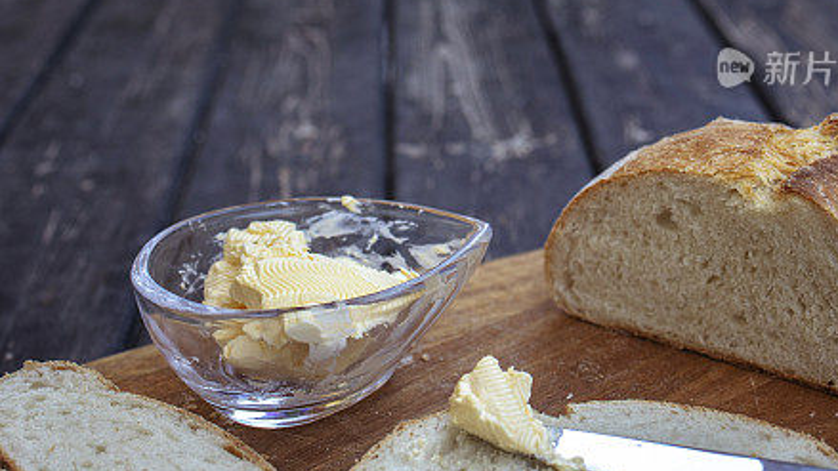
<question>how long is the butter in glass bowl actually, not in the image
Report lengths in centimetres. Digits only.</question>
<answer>13.0</answer>
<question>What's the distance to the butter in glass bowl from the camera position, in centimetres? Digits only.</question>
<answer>78.9</answer>
